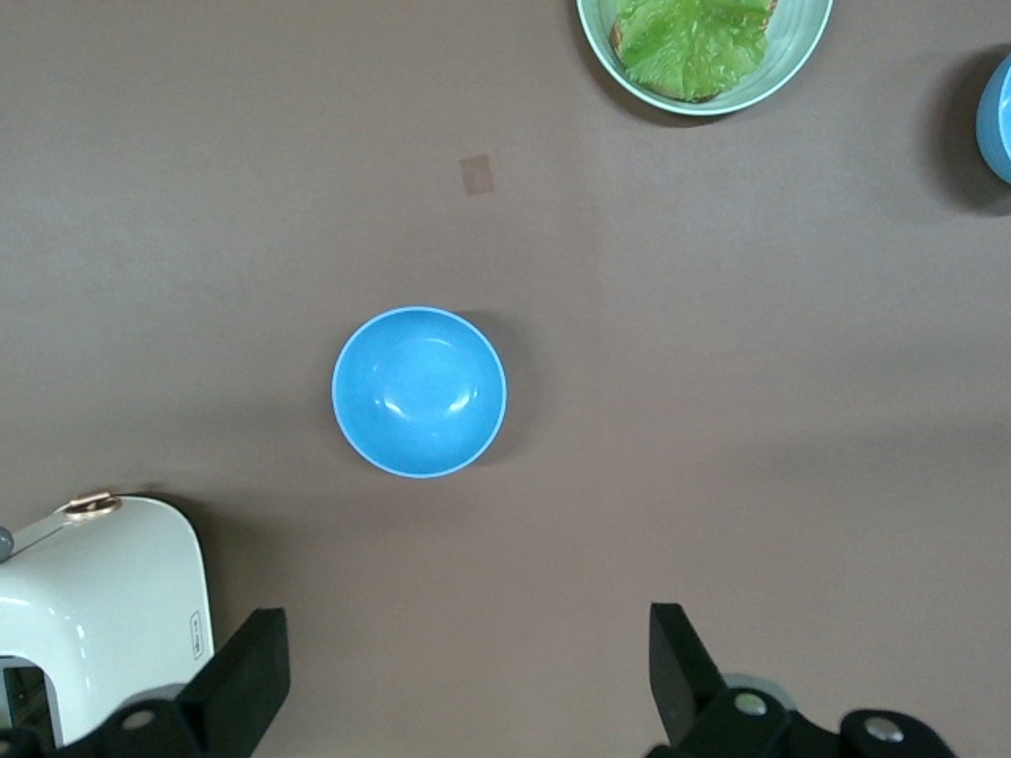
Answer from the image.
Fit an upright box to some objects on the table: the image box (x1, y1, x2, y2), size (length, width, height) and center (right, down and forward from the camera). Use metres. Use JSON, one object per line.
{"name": "blue bowl", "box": [332, 306, 507, 478], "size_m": [0.133, 0.132, 0.047], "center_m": [-0.068, 0.009, 0.506]}

